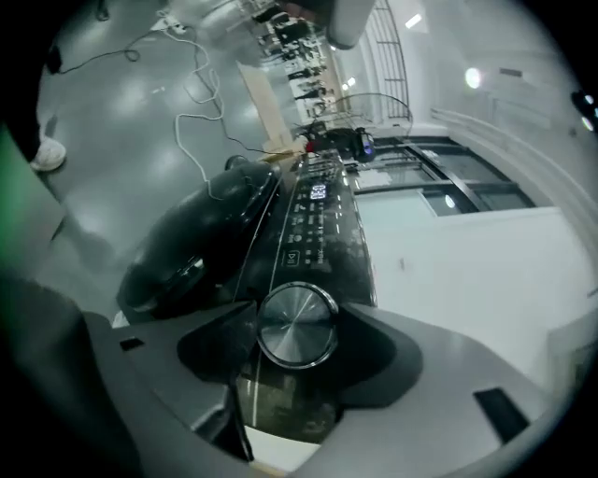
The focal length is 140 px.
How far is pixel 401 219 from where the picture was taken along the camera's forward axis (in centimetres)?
138.1

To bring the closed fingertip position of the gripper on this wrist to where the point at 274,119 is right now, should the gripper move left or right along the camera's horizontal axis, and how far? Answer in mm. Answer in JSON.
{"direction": "left", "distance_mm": 377}

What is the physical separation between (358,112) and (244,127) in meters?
4.51

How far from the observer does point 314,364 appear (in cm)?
7.4

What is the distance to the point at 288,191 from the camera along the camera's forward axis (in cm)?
21.3

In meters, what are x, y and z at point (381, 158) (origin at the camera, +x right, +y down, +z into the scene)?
(1.652, -1.554, 2.367)

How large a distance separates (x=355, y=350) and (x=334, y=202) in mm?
139

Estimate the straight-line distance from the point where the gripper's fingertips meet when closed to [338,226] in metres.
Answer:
0.08

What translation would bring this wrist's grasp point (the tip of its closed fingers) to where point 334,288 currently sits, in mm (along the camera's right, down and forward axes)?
(36, -10, 1)

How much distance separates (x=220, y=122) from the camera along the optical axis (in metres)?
0.91

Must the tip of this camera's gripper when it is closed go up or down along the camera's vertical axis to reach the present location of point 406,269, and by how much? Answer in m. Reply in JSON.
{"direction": "down", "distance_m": 0.160}

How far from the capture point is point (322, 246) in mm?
139

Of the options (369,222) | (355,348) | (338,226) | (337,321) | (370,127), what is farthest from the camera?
(370,127)

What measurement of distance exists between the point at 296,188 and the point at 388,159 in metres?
3.02

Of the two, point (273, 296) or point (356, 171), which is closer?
point (273, 296)

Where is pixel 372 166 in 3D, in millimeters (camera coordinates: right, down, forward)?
(1333, -1261, 2240)

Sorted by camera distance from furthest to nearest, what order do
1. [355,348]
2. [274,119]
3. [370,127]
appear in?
[370,127] → [274,119] → [355,348]

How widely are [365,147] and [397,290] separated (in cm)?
94.0

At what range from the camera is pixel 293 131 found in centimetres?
290.3

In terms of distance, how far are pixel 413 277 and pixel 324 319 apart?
945mm

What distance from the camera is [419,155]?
2.05 metres

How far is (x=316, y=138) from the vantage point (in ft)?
8.86

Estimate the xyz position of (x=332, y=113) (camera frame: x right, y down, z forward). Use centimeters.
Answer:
(109.1, -403.0, 369.6)

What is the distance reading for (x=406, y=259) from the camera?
2.617 ft

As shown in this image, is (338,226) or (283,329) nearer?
(283,329)

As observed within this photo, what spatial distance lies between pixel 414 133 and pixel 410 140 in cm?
37.0

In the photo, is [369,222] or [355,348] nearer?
[355,348]
